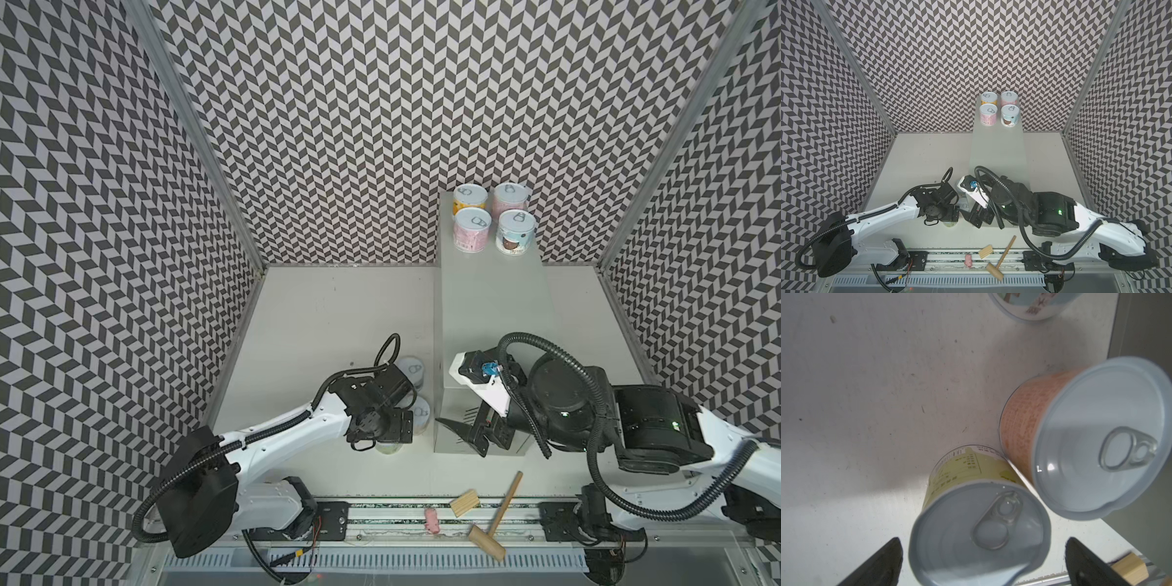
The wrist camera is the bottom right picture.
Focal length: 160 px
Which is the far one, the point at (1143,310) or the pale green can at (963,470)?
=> The point at (1143,310)
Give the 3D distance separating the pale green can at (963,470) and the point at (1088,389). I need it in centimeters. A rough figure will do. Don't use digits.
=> Seven centimetres
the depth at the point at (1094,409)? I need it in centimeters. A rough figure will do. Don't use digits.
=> Seven centimetres
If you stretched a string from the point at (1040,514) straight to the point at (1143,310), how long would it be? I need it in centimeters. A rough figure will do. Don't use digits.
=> Fourteen centimetres
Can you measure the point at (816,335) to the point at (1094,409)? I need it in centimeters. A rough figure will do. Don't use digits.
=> Sixteen centimetres
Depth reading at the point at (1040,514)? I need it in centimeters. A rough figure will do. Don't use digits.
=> Eight centimetres
